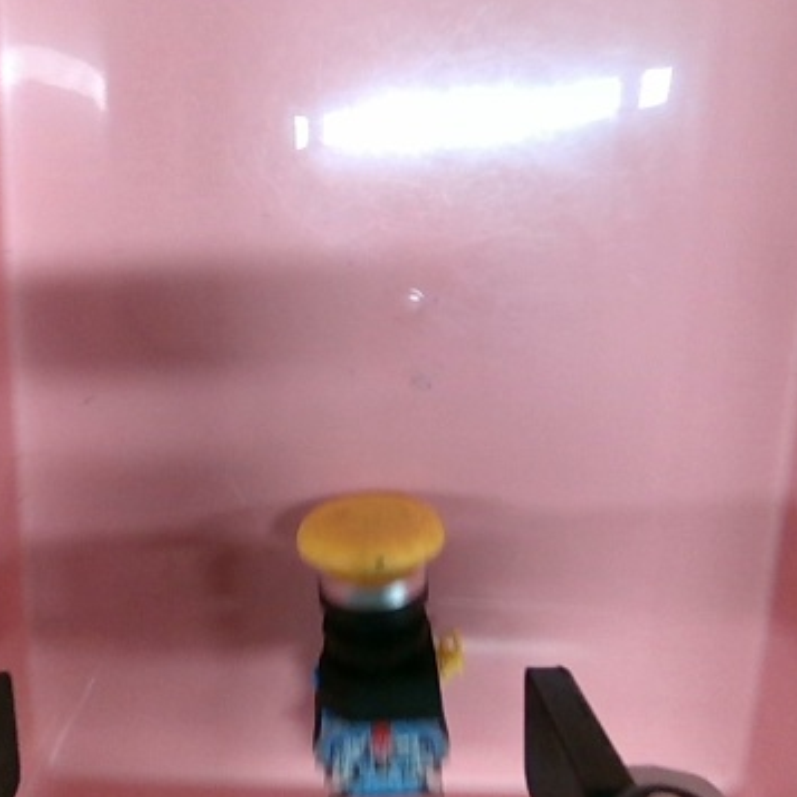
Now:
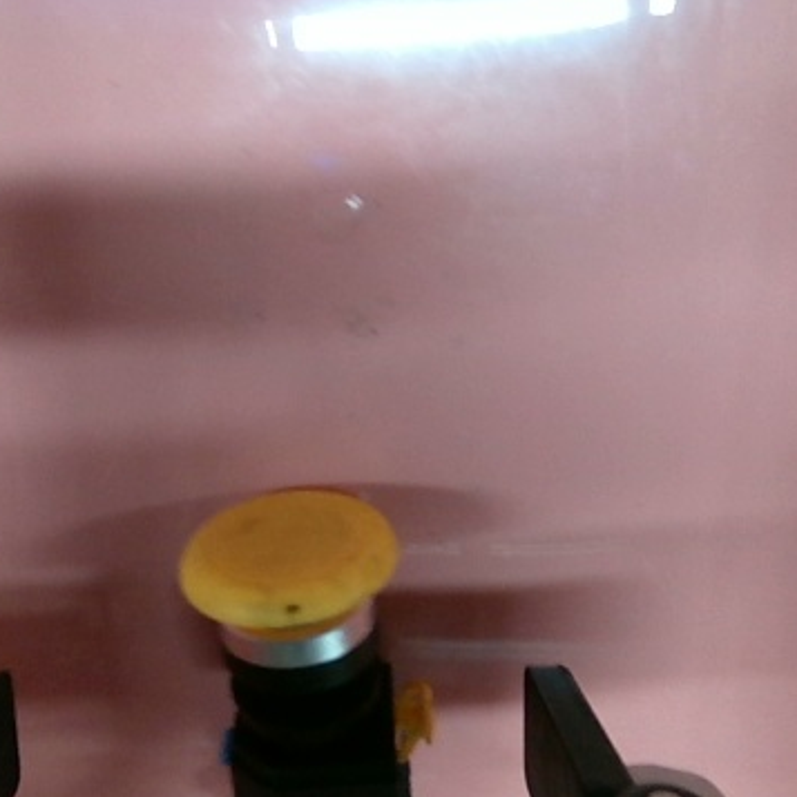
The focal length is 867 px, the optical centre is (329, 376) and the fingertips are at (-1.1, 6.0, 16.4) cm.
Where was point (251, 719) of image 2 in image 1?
[337, 647]
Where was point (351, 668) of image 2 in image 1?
[409, 615]
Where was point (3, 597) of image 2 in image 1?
[157, 560]
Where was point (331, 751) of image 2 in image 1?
[392, 674]
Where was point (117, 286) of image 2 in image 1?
[255, 348]
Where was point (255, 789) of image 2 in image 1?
[337, 698]
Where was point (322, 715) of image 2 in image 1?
[387, 647]
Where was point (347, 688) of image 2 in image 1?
[406, 629]
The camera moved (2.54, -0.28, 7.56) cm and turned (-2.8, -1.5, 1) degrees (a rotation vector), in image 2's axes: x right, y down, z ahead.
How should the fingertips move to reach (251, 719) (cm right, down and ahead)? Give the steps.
Match in image 1: (337, 647)
Lens distortion: small
Without the rotation = (337, 647) rotated by (2.8, 1.5, -1) degrees = (364, 601)
Parallax in y = 601 − 719 = -118 px
Pixels from centre = 601 − 376 = 225 px
Depth = (focal length × move down − pixels from centre × move ahead) ÷ parallax = (867 × (-0.28) − 225 × 7.56) ÷ (-118) = (-242.76 − 1701) ÷ (-118) = -1943.76 ÷ (-118) = 16.5 cm
Right of the camera = (x − centre x) × depth ÷ focal length = (251 − 329) × 16.5 ÷ 867 = -1.5 cm
Down from the camera = (y − centre y) × depth ÷ focal length = (719 − 376) × 16.5 ÷ 867 = 6.5 cm
Offset = (right, down, depth) − fingertips = (-1.5, 6.5, 16.5) − (-1.1, 6.0, 16.4) = (-0.4, 0.5, 0.1) cm
Would the fingertips close on that exact spot? yes
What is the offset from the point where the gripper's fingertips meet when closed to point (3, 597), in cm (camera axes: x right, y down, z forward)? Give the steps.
Match in image 1: (157, 560)
Lens distortion: small
Without the rotation = (157, 560) rotated by (2.8, 1.5, -1) degrees = (185, 518)
Parallax in x = 185 − 3 = 182 px
Pixels from centre = 185 − 329 = -144 px
Depth = (focal length × move right − pixels from centre × move ahead) ÷ parallax = (867 × 2.54 − (-144) × 7.56) ÷ 182 = (2202.18 − (-1088.64)) ÷ 182 = 3290.82 ÷ 182 = 18.1 cm
Right of the camera = (x − centre x) × depth ÷ focal length = (3 − 329) × 18.1 ÷ 867 = -6.8 cm
Down from the camera = (y − centre y) × depth ÷ focal length = (597 − 376) × 18.1 ÷ 867 = 4.6 cm
Offset = (right, down, depth) − fingertips = (-6.8, 4.6, 18.1) − (-1.1, 6.0, 16.4) = (-5.7, -1.4, 1.7) cm
Would the fingertips close on that exact spot? no
